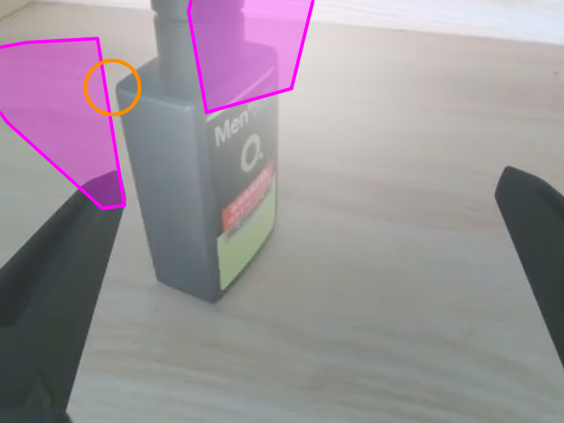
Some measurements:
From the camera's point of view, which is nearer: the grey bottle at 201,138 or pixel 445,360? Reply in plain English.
That would be the grey bottle at 201,138.

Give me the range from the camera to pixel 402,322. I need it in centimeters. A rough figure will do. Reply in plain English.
Its depth is about 21 cm.

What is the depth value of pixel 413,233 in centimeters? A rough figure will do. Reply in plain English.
Around 25 cm.

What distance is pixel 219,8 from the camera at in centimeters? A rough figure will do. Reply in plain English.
Depth: 15 cm.

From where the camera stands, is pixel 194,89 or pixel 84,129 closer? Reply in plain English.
Going with pixel 194,89.

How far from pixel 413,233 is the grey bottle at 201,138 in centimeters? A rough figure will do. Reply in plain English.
It's about 14 cm.

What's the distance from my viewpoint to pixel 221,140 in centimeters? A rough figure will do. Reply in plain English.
Looks like 17 cm.

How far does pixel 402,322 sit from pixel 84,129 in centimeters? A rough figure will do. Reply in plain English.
That's roughly 24 cm.

